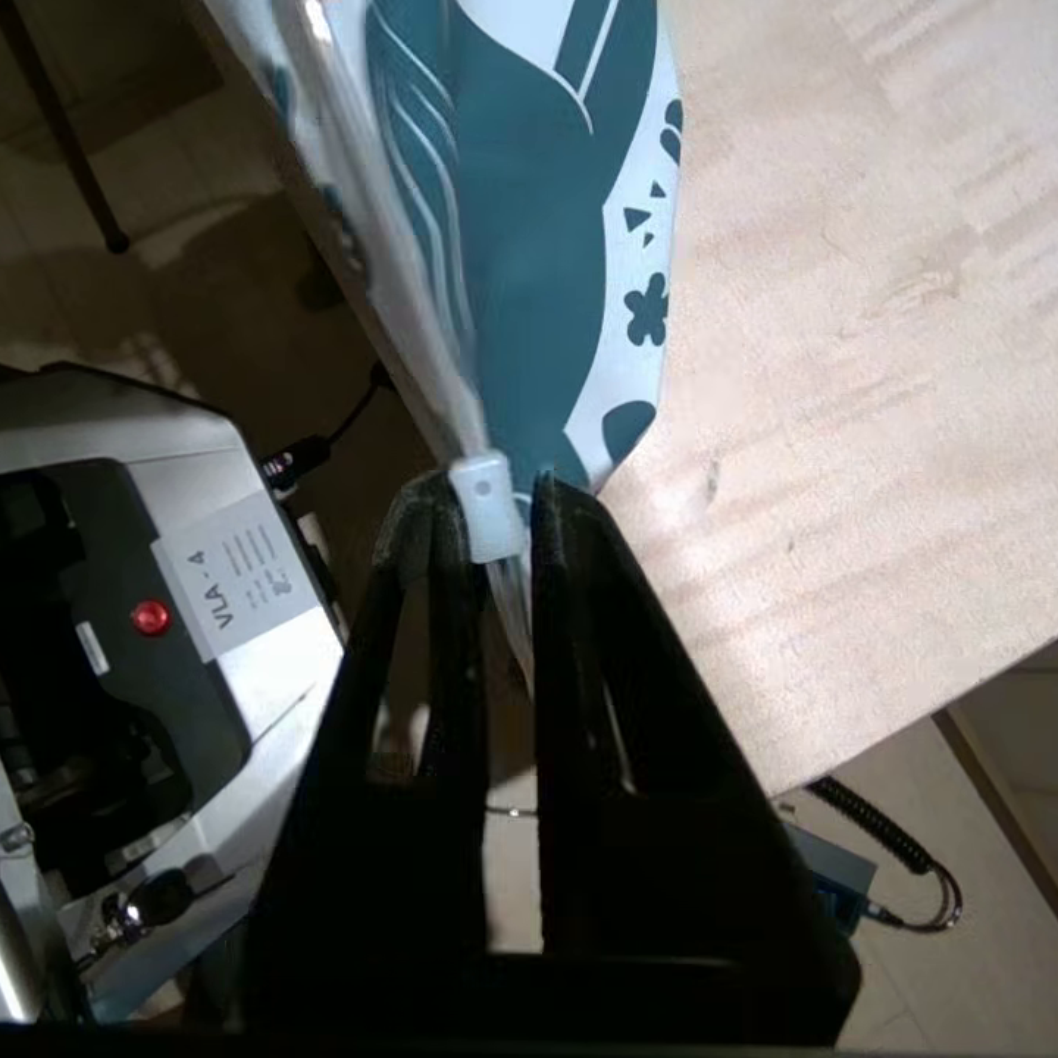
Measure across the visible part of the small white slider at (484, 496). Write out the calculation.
Physical size: about 1.3 cm
Endpoints: (473, 456), (503, 559)
Size in pixels = sqrt((503 - 473)^2 + (559 - 456)^2) = 107 px
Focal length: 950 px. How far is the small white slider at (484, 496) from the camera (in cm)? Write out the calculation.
Distance from the camera = focal length * physical size / size in pixels = 950 * 1.3 / 107 = 11.5 cm
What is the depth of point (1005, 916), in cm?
93.6
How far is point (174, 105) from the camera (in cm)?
105.6
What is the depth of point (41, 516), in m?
0.771
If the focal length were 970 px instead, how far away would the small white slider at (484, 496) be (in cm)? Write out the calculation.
Distance from the camera = focal length * physical size / size in pixels = 970 * 1.3 / 107 = 11.8 cm
